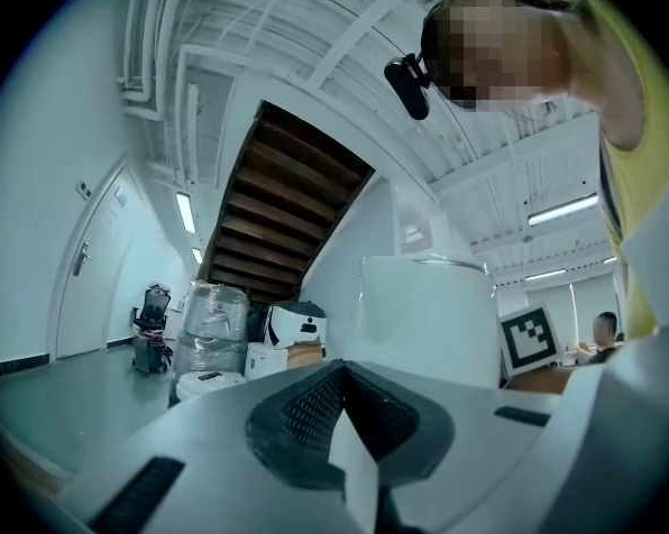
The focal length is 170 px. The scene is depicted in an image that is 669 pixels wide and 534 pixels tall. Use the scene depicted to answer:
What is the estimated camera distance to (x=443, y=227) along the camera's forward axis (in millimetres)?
1884

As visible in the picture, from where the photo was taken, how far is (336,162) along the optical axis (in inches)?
62.69

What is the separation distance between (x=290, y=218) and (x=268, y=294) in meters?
1.281

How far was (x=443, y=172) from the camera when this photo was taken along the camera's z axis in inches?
65.92

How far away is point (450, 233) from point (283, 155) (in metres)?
2.107

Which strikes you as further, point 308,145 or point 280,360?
point 308,145

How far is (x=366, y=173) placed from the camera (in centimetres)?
172.5

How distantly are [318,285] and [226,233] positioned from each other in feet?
4.496

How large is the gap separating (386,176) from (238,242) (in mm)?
1895

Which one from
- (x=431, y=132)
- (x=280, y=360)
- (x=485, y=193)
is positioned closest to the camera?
(x=280, y=360)

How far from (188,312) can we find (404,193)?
2.405 meters

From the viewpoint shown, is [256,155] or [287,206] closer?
[256,155]

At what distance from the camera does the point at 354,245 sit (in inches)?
74.57

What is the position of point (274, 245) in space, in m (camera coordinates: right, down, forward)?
(-0.785, -0.289, 2.158)

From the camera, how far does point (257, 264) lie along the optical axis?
7.461 ft

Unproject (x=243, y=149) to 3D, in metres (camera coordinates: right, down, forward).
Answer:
(-0.845, -1.082, 1.296)

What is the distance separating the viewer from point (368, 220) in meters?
1.786

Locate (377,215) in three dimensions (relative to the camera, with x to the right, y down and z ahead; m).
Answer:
(0.442, -0.531, 1.682)

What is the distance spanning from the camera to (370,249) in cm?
162.8

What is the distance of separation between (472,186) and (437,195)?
1.824 feet

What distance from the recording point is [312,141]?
145.8 centimetres

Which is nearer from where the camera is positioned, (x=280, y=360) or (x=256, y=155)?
(x=280, y=360)

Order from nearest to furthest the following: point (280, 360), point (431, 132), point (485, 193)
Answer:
1. point (280, 360)
2. point (431, 132)
3. point (485, 193)
